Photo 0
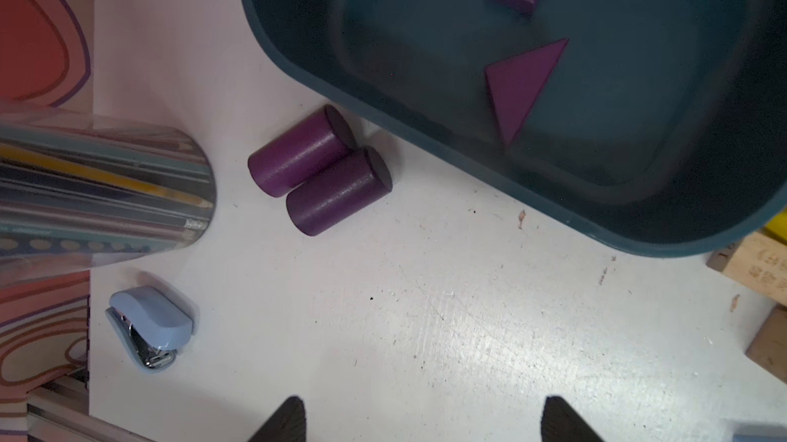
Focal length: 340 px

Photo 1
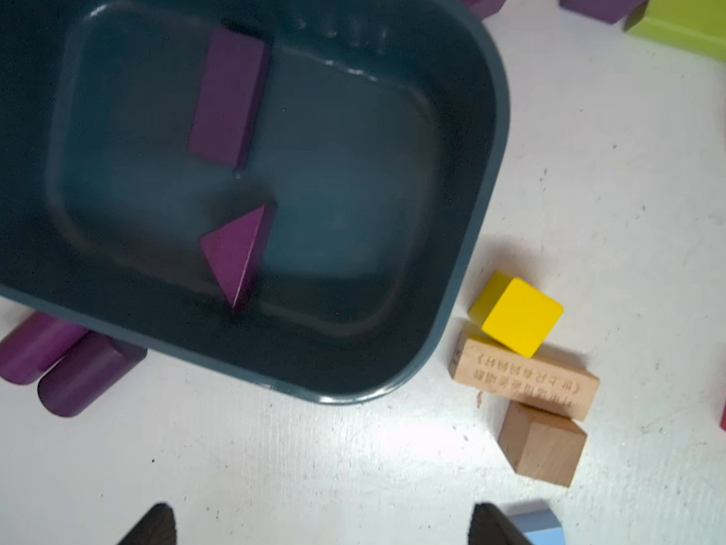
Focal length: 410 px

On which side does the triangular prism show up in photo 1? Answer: Left
